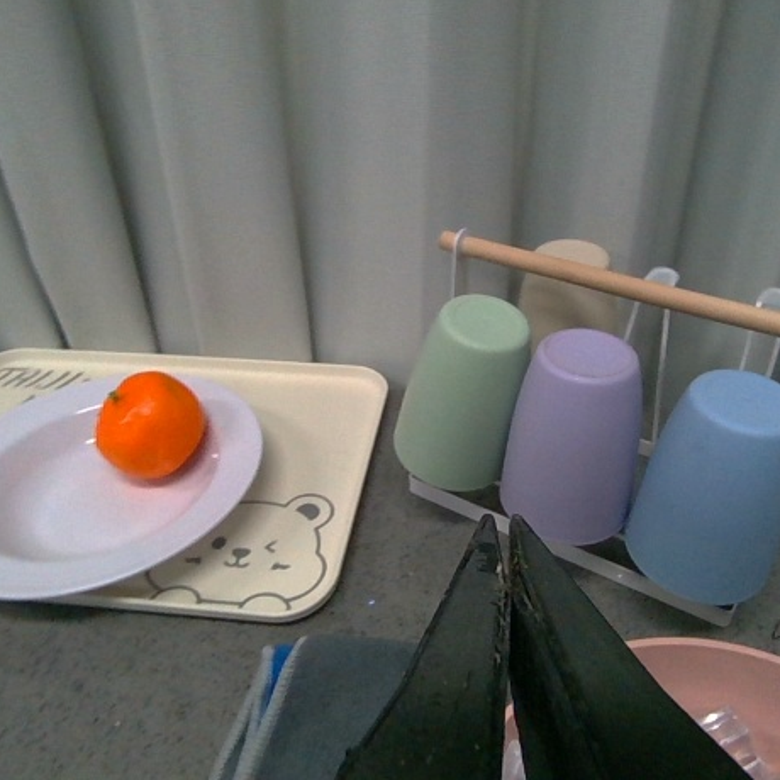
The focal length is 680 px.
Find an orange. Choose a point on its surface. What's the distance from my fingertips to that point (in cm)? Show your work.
Where the fingertips would meet: at (482, 532), depth ≈ 10.0 cm
Orange: at (151, 419), depth ≈ 45.7 cm
Ahead = object depth - fingertip depth = 45.7 - 10.0 = 35.7 cm
Right of the fingertips ≈ -19.7 cm
Down from the fingertips ≈ 0.4 cm
Total distance = √(ahead² + right² + down²) = √(35.7² + (-19.7)² + 0.4²) = 40.8 cm
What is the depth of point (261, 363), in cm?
61.6
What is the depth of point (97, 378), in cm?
61.6
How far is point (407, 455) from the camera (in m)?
0.43
